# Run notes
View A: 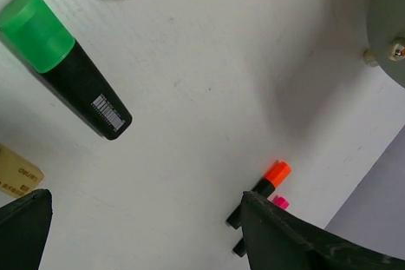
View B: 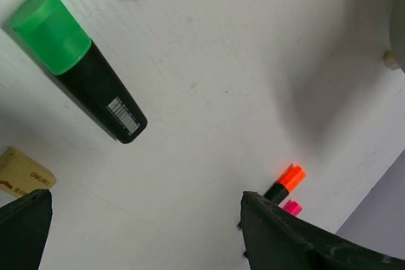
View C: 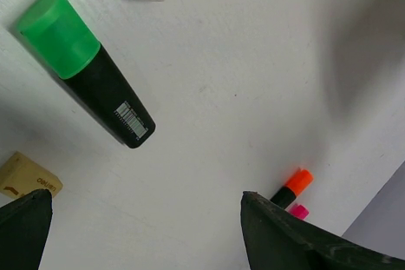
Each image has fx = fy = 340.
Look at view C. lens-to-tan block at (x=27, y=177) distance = 18.7 centimetres
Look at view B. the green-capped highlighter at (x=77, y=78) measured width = 2.7 centimetres
